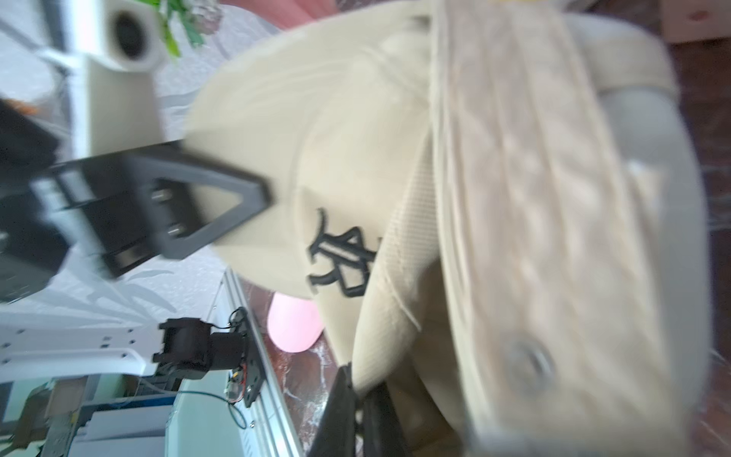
(1) Is the point at (521,60) farther from the camera than the cap located at (356,118), or is it the other way around?
Solution: The cap located at (356,118).
(2) Could you estimate how far the point at (277,337) is from the camera?
Solution: 38.7cm.
(3) Straight-line distance, the cap located at (356,118) to the point at (317,355)?
Solution: 32.1cm.
(4) need distance the point at (277,337) to the point at (126,51)
Solution: 34.5cm.
(5) Let me know the depth of the point at (195,159).
Solution: 14.9cm.
(6) I want to know how far the point at (304,80) is from the camera.
Solution: 12.1cm.
(7) Does the point at (206,199) or the point at (317,355) sit farther from the camera?
Solution: The point at (317,355).
